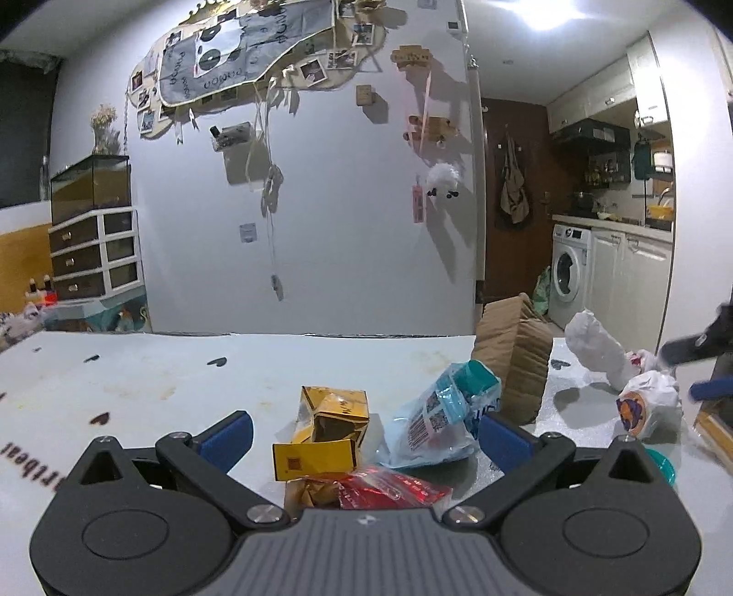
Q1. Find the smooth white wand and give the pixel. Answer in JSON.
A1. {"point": null}

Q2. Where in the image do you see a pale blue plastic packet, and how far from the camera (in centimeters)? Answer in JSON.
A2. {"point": [440, 422], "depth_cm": 21.2}

